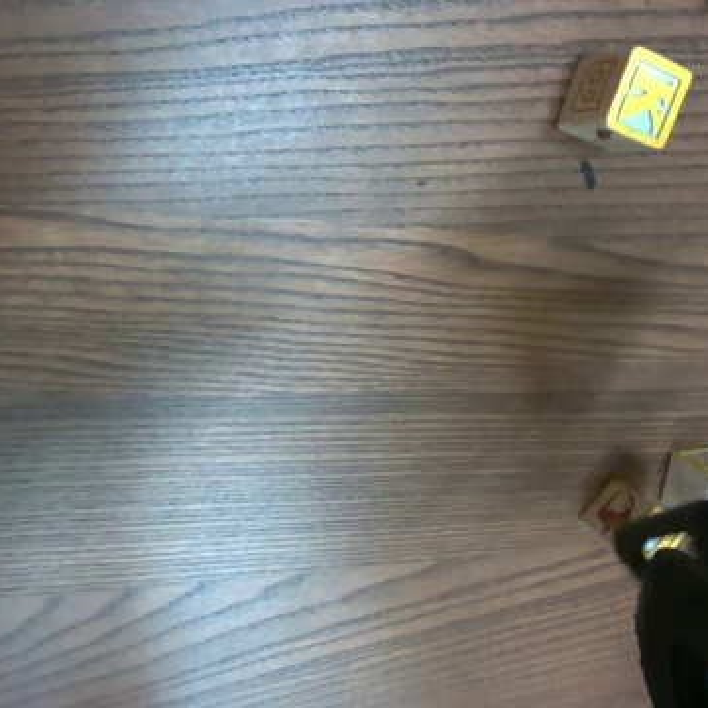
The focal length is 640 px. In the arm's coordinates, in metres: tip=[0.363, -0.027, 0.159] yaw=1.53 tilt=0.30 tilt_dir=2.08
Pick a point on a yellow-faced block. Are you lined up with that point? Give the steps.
Yellow-faced block: pixel (630, 85)
Going straight down, the gripper lands at: (186, 316)
Gap right in the picture ≈ 0.163 m
Gap up in the picture ≈ 0.088 m
Picture right, in the arm's axes = (cos(yaw), sin(yaw)) = (cos(1.53), sin(1.53)) = (0.041, 0.999)
Picture up, in the arm's axes = (-sin(yaw), cos(yaw)) = (-0.999, 0.041)
Move = gap right × picture right + gap up × picture up = 0.163 × (0.041, 0.999) + 0.088 × (-0.999, 0.041) = (-0.081, 0.166) m
New position = tip + move = (0.363, -0.027) + (-0.081, 0.166) = (0.282, 0.139) m
Distance to move = √((-0.081)² + 0.166²) = 0.185 m
Lined up (within 0.02 m)? 0.185 ≥ 0.02, so no
